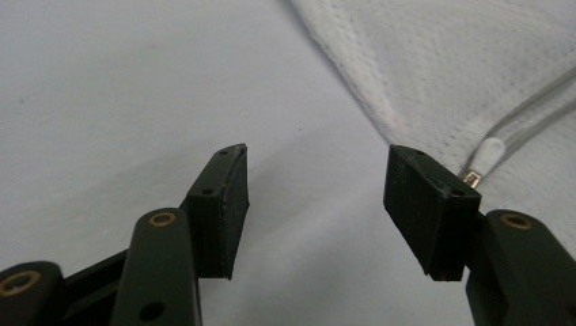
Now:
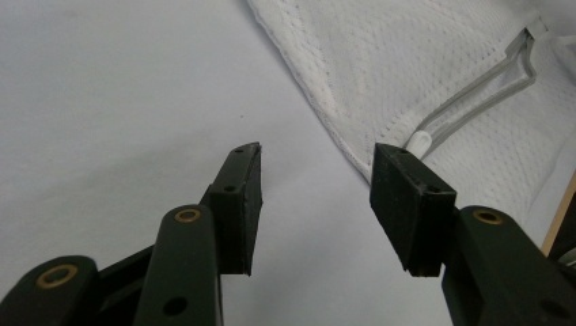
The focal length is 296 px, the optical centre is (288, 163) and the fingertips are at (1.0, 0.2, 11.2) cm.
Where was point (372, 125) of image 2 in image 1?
[435, 134]
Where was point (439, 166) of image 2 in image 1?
[515, 176]
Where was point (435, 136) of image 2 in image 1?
[509, 143]
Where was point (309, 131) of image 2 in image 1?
[366, 142]
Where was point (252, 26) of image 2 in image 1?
[307, 43]
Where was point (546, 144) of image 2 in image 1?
out of view
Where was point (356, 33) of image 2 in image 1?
[414, 40]
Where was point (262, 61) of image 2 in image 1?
[319, 76]
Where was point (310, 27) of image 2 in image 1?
[365, 39]
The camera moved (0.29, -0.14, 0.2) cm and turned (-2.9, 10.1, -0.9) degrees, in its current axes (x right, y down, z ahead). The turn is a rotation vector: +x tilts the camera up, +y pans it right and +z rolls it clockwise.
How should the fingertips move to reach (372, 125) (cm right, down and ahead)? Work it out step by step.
Match in image 1: (435, 134)
Lens distortion: small
Corrected for the turn = (435, 134) rotated by (2.9, -10.1, 0.9) degrees = (376, 123)
Disparity in x = 376 - 372 = 4 px, too small to triangulate
Depth by eye ~ 16.7 cm
Right of the camera = (x - centre x) * depth / focal length = (372 - 288) * 16.7 / 296 = 4.7 cm
Down from the camera = (y - centre y) * depth / focal length = (125 - 163) * 16.7 / 296 = -2.1 cm
Offset = (right, down, depth) - fingertips = (4.7, -2.1, 16.7) - (1.0, 0.2, 11.2) = (3.7, -2.3, 5.5) cm
Would closing now pinch that exact spot? no
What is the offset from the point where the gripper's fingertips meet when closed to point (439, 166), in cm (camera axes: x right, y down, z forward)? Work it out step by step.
Match in image 1: (515, 176)
Lens distortion: small
Corrected for the turn = (515, 176) rotated by (2.9, -10.1, 0.9) degrees = (441, 163)
Disparity in y = 163 - 166 = -3 px, too small to triangulate
Depth by eye ~ 18.1 cm
Right of the camera = (x - centre x) * depth / focal length = (439 - 288) * 18.1 / 296 = 9.2 cm
Down from the camera = (y - centre y) * depth / focal length = (166 - 163) * 18.1 / 296 = 0.2 cm
Offset = (right, down, depth) - fingertips = (9.2, 0.2, 18.1) - (1.0, 0.2, 11.2) = (8.2, 0.0, 6.9) cm
Would closing now pinch that exact spot? no
